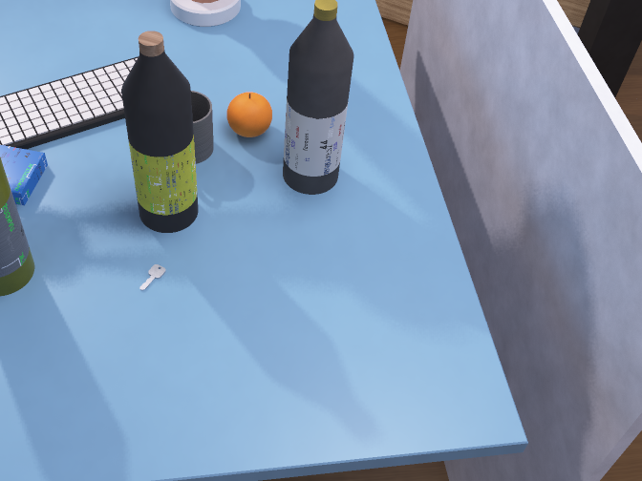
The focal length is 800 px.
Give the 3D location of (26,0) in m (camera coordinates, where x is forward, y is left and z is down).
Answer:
(1.512, 0.563, -0.459)

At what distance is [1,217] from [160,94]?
0.818ft

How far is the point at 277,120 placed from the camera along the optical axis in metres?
1.344

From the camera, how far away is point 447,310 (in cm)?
111.9

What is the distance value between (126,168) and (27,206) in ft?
0.530

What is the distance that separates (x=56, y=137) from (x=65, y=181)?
0.315 ft

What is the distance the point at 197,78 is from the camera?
1.399 m

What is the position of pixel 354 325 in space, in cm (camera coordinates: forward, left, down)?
(109.0, -4.6, 11.6)

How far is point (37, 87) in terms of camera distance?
4.362 ft

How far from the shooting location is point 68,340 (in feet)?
3.414

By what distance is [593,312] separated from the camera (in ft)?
3.449

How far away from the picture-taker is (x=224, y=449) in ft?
3.152

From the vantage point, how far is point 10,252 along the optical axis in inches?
40.57

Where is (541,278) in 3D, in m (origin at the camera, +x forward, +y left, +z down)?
(1.200, -0.324, 0.056)

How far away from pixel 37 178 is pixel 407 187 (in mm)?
571

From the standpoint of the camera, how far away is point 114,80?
1354 millimetres

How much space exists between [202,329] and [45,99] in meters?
0.525

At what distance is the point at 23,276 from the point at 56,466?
278mm
